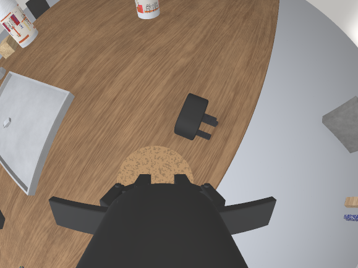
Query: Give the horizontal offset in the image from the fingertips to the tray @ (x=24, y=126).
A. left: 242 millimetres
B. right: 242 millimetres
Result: A
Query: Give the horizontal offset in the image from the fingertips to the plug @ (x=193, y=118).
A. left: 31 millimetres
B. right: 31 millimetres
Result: B
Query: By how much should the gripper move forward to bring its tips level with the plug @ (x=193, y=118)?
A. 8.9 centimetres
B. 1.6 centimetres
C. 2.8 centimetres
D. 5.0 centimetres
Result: C
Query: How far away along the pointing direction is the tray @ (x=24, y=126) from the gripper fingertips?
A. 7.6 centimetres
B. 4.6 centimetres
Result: A
